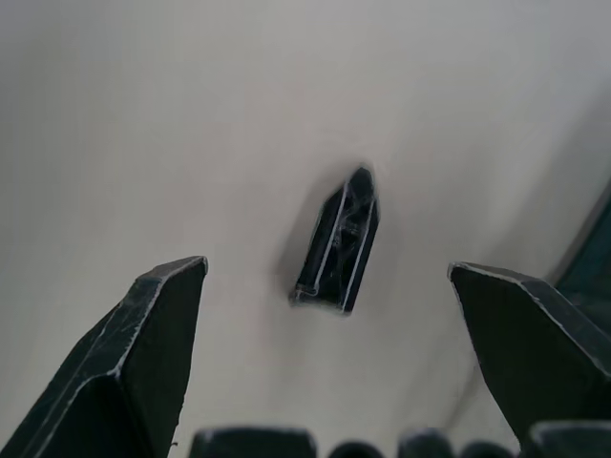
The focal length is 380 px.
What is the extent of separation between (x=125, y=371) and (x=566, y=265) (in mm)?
192

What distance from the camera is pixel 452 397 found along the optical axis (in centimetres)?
15.0

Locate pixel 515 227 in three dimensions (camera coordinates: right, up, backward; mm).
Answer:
(99, 0, -175)

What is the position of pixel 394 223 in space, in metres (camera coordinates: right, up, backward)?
(0.041, 0.002, -0.172)

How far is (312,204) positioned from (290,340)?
0.06 meters

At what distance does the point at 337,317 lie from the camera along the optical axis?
16.3 centimetres

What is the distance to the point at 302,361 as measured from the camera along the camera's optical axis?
0.521 feet

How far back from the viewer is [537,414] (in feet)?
0.23

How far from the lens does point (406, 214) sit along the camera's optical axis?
17.3 centimetres

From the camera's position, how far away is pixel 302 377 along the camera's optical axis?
0.16m

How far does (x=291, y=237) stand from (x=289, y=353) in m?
0.05

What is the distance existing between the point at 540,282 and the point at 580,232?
0.441 feet

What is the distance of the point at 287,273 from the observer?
0.549 ft

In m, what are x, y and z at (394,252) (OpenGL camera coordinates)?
(0.040, -0.011, -0.168)

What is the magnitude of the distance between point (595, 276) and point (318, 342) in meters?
0.13

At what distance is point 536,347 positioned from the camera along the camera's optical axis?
0.227 feet

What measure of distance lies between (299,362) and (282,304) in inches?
0.99

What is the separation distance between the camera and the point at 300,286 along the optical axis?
0.528 feet
